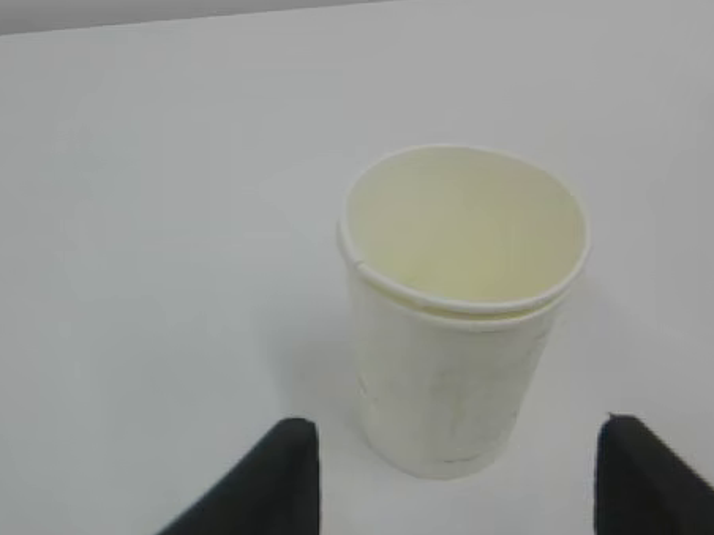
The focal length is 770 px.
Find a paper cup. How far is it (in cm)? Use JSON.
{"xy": [463, 242], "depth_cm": 25.6}
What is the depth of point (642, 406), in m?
0.287
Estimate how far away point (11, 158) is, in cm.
36.5
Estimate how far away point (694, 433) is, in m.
0.280
